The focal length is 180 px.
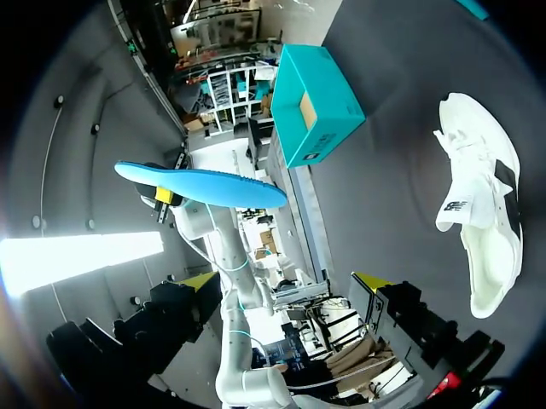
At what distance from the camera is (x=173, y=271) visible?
352.1 centimetres

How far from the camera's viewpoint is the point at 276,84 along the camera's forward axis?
54.8cm

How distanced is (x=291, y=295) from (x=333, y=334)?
2.77m

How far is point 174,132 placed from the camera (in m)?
3.73

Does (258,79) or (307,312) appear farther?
(258,79)

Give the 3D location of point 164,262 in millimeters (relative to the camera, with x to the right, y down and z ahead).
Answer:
(-2762, 1202, 3248)

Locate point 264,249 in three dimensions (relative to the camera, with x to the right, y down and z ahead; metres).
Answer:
(-0.558, 0.987, 4.393)

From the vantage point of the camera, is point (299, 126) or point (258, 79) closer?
point (299, 126)

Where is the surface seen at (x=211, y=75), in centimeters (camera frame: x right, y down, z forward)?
(-130.6, -233.7, 226.2)

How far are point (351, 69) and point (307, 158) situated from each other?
0.36 meters

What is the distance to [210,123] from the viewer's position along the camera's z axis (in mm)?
4385

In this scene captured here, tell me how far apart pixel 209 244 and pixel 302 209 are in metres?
3.96

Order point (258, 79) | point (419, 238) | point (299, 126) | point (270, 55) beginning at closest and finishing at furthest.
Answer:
1. point (419, 238)
2. point (299, 126)
3. point (270, 55)
4. point (258, 79)

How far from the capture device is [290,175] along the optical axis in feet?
4.25

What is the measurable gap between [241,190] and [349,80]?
0.43 meters

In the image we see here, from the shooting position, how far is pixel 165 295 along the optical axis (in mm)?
64

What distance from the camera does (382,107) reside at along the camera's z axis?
307 mm

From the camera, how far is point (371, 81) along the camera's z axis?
0.30m

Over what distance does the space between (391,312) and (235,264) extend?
549mm

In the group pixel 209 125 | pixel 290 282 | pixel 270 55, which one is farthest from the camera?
pixel 209 125

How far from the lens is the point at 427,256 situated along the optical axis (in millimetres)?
284

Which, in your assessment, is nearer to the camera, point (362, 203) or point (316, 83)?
point (316, 83)

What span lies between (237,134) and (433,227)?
4.76 meters
